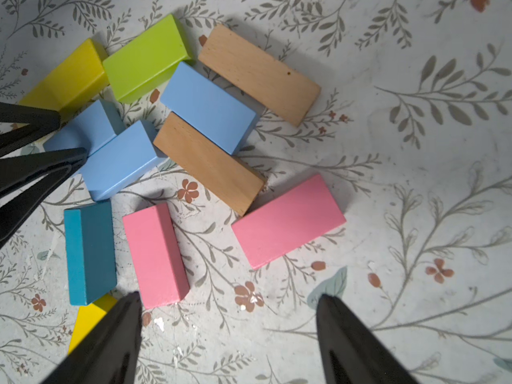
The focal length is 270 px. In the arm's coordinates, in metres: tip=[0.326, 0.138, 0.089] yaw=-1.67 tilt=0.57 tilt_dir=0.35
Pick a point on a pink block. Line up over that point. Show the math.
Pink block: at (155, 255)
Where the gripper would land: (264, 254)
Error right in the image ≈ -0.073 m
Error up in the image ≈ -0.007 m
Image right, in the arm's axes = (cos(yaw), sin(yaw)) = (cos(-1.67), sin(-1.67)) = (-0.099, -0.995)
Image up, in the arm's axes = (-sin(yaw), cos(yaw)) = (0.995, -0.099)
Move = error right × image right + error up × image up = -0.073 × (-0.099, -0.995) + (-0.007) × (0.995, -0.099) = (0.000, 0.073) m
Target = tip + move = (0.326, 0.138) + (0.000, 0.073) = (0.326, 0.211) m
Length of the move = √(0.000² + 0.073²) = 0.073 m
Lined up to begin with (within 0.02 m)? 0.073 ≥ 0.02, so no
